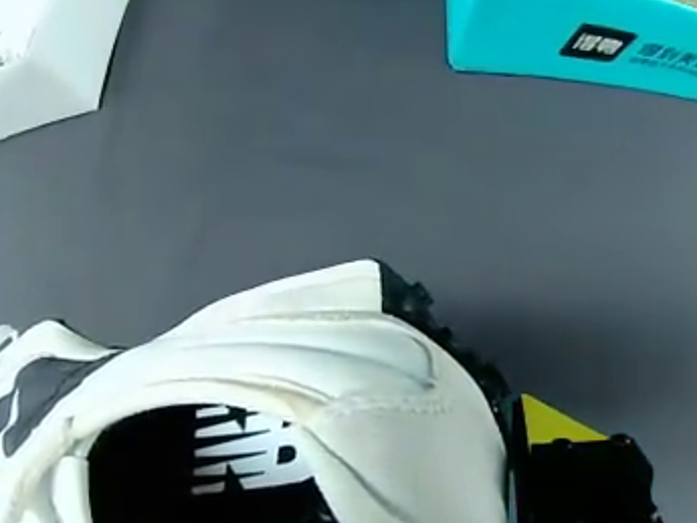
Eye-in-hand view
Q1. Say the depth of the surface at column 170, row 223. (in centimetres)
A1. The surface at column 170, row 223 lies at roughly 38.7 centimetres from the camera.

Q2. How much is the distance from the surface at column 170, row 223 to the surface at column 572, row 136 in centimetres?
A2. Taking depth into account, the surface at column 170, row 223 and the surface at column 572, row 136 are 40.1 centimetres apart.

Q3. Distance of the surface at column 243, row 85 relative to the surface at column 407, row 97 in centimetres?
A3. The segment joining the surface at column 407, row 97 and the surface at column 243, row 85 has a length of 16.5 centimetres.

